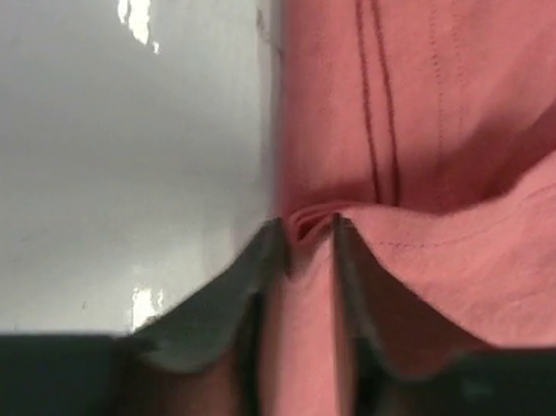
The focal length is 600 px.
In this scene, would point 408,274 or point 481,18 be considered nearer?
point 481,18

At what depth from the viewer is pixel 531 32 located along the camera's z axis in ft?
0.54

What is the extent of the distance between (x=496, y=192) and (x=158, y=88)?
0.381 feet

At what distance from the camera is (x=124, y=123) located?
0.13 m

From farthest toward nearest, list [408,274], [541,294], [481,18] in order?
[541,294] → [408,274] → [481,18]

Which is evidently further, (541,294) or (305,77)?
(541,294)

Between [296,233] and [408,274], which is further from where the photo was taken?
[408,274]

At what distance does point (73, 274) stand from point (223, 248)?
0.04 meters

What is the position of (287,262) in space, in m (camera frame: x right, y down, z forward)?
(0.003, 0.014, 0.160)

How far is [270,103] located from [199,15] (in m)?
0.03

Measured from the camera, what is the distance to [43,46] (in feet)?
0.36

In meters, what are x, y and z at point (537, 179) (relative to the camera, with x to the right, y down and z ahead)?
(0.086, -0.010, 0.192)

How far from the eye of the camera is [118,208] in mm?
138

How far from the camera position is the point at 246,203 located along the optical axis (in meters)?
0.16

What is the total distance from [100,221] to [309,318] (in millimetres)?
70

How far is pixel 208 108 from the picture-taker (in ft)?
0.45

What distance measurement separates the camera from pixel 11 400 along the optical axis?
35mm

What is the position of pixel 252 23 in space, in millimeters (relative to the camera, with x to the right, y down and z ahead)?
(-6, -41, 130)

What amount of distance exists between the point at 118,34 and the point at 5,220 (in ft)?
0.15

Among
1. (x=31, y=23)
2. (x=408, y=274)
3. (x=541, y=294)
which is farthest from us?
(x=541, y=294)

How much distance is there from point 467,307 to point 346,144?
9.7 centimetres

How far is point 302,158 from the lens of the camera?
0.494 ft

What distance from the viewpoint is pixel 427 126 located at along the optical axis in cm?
16.1
